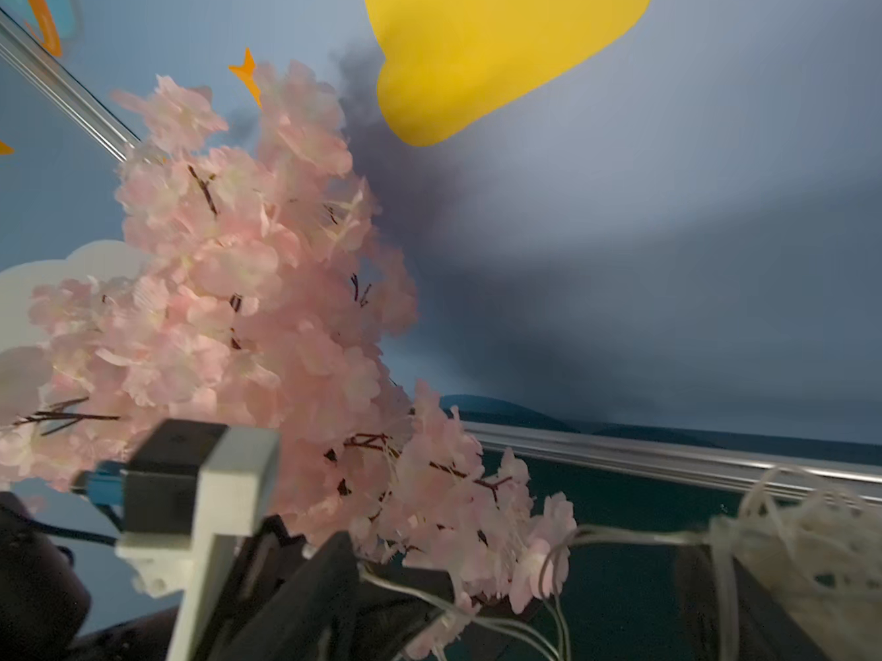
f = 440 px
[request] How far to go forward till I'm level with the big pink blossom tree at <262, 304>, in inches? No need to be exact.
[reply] Looks like 7 in.
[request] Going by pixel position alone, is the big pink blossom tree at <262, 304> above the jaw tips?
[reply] Yes.
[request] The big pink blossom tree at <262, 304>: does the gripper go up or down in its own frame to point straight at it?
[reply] Move the gripper down.
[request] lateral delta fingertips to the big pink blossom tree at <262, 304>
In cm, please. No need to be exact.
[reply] Something like 16 cm left.
